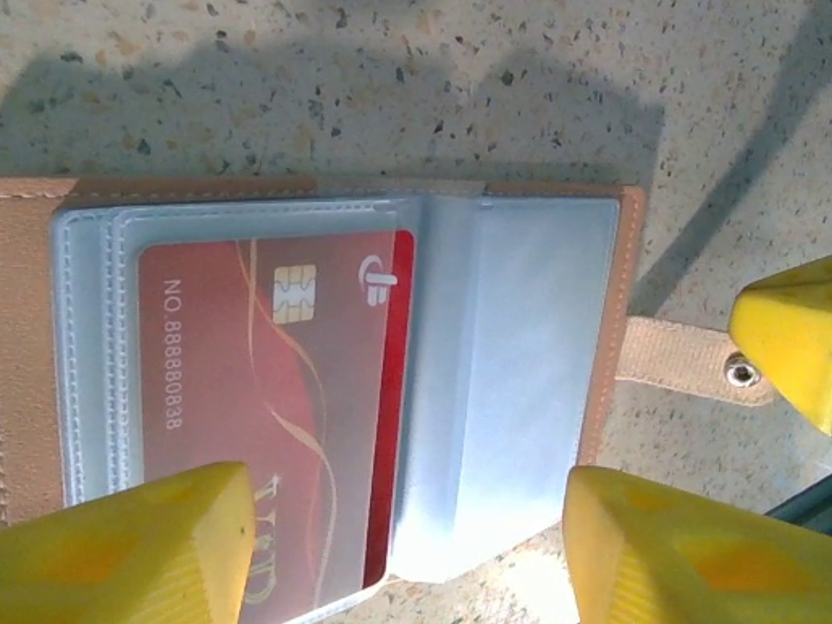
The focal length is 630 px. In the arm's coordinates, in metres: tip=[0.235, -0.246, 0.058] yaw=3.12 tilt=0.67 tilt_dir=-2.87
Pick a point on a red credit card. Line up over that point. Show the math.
Red credit card: at (272, 383)
Where the gripper would land: (294, 402)
Offset right in the picture ≈ -0.004 m
Offset up in the picture ≈ 0.005 m
Picture right, in the arm's axes = (cos(yaw), sin(yaw)) = (cos(3.12), sin(3.12)) = (-1.000, 0.022)
Picture up, in the arm's axes = (-sin(yaw), cos(yaw)) = (-0.022, -1.000)
Move = offset right × picture right + offset up × picture up = -0.004 × (-1.000, 0.022) + 0.005 × (-0.022, -1.000) = (0.004, -0.005) m
New position = tip + move = (0.235, -0.246) + (0.004, -0.005) = (0.239, -0.251) m
Length of the move = √(0.004² + (-0.005)²) = 0.006 m
Lined up before moving (within 0.02 m)? 0.006 < 0.02, so yes
